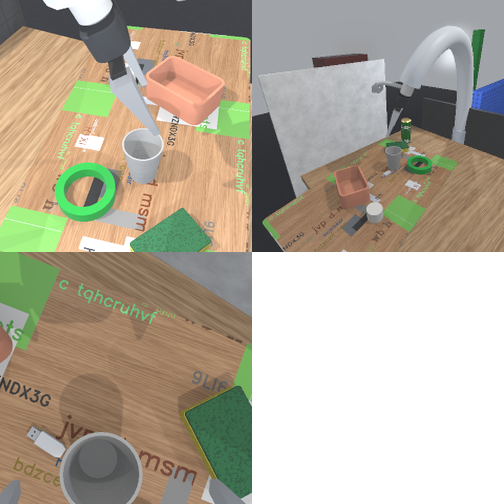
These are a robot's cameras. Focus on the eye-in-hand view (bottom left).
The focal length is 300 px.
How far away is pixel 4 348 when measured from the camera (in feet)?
1.02

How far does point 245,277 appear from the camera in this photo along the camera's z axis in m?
0.74

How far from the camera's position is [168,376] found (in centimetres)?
35.6

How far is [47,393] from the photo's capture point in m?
0.34

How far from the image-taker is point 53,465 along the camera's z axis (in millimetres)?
327

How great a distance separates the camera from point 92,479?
319 mm
